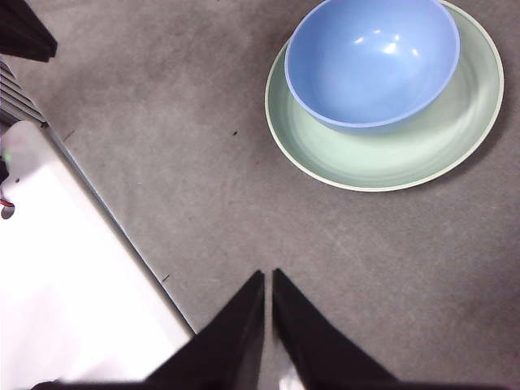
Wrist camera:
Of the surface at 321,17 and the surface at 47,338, the surface at 47,338 is lower.
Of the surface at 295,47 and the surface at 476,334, the surface at 295,47 is higher.
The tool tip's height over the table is 19 cm.
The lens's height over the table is 32 cm.
